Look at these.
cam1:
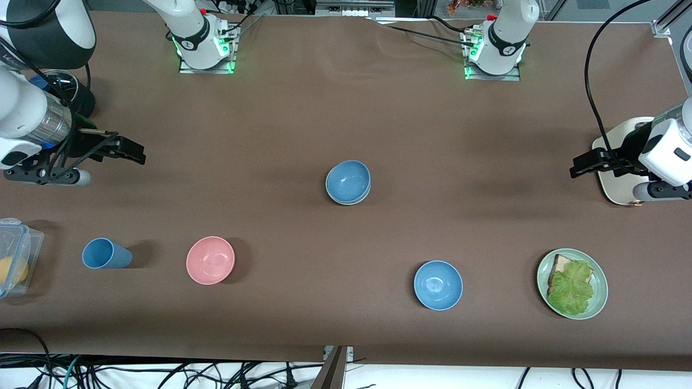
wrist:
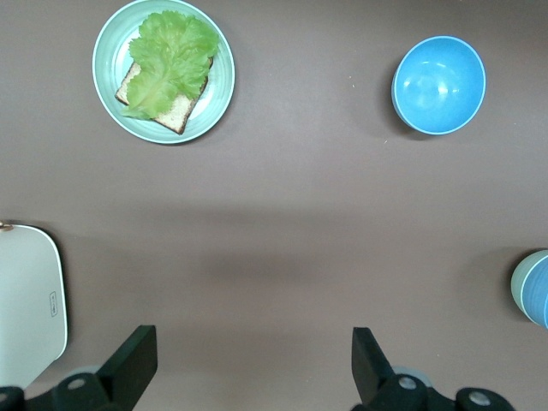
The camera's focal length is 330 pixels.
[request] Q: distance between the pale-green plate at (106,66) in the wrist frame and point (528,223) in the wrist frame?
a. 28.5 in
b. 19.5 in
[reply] a
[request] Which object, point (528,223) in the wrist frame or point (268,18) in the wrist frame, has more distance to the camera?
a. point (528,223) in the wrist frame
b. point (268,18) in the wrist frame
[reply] a
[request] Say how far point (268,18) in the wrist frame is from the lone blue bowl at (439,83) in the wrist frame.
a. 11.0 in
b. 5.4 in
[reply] a
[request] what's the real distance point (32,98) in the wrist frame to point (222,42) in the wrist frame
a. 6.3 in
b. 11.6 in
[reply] b
